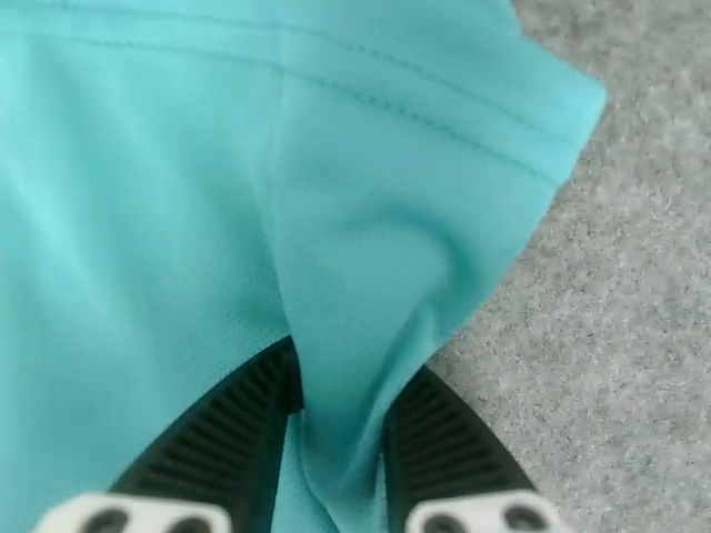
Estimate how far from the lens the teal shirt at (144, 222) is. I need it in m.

Approximately 0.148m.

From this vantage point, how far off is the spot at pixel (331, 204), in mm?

The spot at pixel (331, 204) sits about 138mm away.

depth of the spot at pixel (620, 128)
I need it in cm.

Depth: 16.7cm.

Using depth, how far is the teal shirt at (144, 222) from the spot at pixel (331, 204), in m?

Close to 0.057m.

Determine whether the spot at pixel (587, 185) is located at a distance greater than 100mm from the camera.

yes

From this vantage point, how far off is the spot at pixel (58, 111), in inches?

5.7in.

